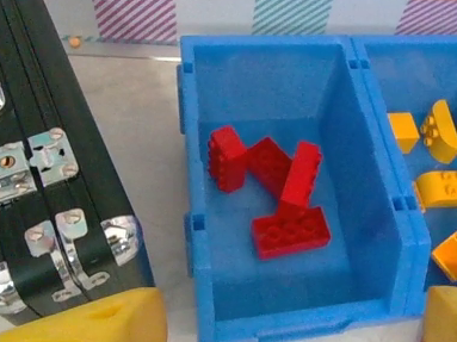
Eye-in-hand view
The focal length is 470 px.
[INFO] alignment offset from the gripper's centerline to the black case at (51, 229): 0.10 meters left, 0.04 meters down
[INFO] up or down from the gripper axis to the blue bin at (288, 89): down
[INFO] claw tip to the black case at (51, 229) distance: 0.13 meters
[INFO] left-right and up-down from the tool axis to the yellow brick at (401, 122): 0.11 meters right, 0.13 meters down
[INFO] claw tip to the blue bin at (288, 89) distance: 0.37 meters
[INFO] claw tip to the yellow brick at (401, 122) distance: 0.41 meters
